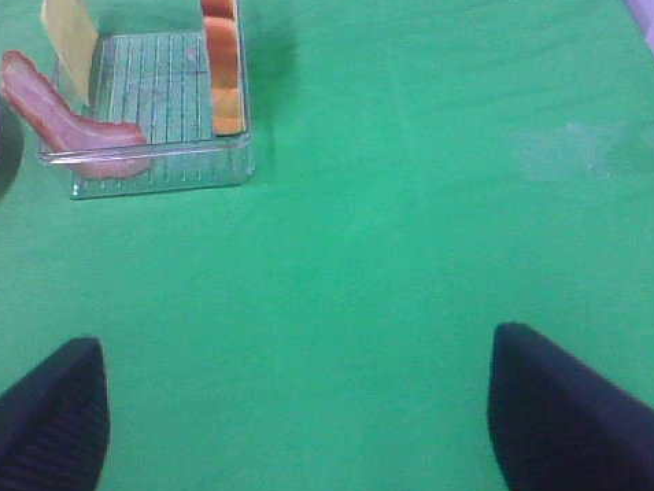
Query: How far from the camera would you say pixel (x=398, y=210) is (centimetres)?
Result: In camera coordinates, pixel (x=398, y=210) has a depth of 44.5 centimetres.
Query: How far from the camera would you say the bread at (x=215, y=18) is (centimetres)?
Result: In camera coordinates, the bread at (x=215, y=18) has a depth of 40.3 centimetres.
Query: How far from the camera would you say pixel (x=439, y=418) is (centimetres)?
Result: In camera coordinates, pixel (x=439, y=418) has a depth of 36.6 centimetres.
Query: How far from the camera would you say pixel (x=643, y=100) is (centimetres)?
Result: In camera coordinates, pixel (x=643, y=100) has a depth of 50.7 centimetres.
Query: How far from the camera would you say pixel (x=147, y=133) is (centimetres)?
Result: In camera coordinates, pixel (x=147, y=133) has a depth of 48.2 centimetres.
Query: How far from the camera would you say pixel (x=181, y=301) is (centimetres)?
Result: In camera coordinates, pixel (x=181, y=301) has a depth of 40.3 centimetres.
